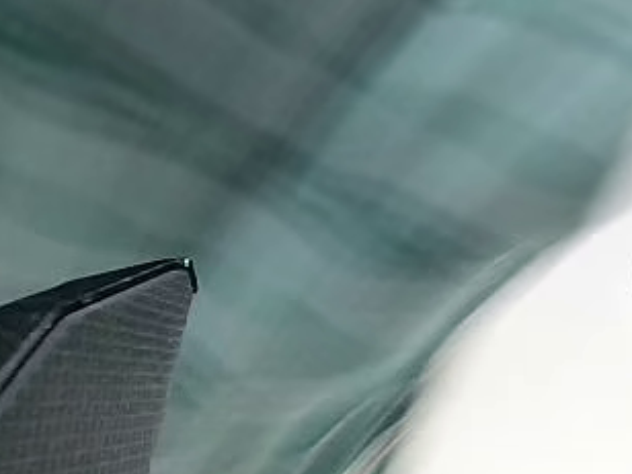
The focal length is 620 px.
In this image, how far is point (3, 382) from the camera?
2.68 inches

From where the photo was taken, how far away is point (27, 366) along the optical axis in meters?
0.07

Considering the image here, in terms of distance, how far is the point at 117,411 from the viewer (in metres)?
0.09

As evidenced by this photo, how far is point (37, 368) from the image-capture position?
0.233 feet

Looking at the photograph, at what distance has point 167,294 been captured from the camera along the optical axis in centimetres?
10.1

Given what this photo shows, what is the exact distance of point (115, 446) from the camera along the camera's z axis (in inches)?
3.40

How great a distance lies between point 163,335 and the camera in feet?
0.33
